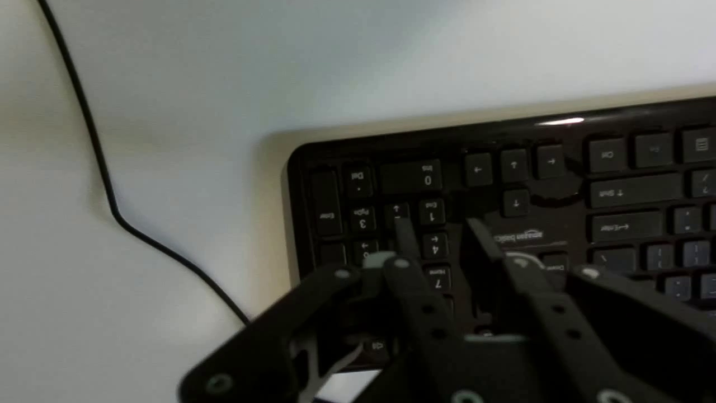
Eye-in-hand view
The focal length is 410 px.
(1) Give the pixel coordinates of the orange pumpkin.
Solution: orange pumpkin not found
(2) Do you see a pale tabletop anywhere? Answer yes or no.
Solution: yes
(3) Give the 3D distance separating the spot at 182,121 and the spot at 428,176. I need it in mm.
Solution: around 143 mm
